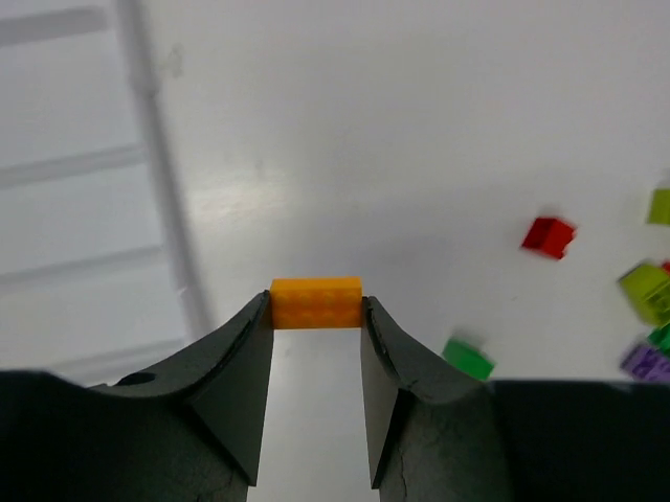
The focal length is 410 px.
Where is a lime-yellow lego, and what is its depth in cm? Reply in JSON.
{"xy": [645, 284], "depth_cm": 35.3}
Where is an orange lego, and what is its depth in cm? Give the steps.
Pixel: (306, 303)
Edge pixels: (315, 279), (316, 327)
Span in pixels = sqrt((316 - 315)**2 + (327 - 279)**2) = 48 px
Real span ~ 1.7 cm
Distance from the camera = focal length * real span / span in pixels = 410 * 1.7 / 48 = 14.5 cm
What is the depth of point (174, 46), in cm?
32.1
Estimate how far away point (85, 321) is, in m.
0.332
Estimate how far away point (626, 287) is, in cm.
36.0
